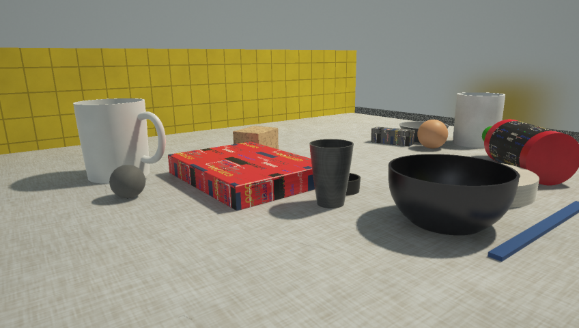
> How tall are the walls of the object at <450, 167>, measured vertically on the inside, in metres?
0.05 meters
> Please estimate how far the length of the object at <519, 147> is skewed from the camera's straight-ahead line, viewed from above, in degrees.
2°
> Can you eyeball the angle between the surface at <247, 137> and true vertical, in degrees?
0°
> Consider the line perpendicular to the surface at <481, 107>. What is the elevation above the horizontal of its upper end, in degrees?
0°
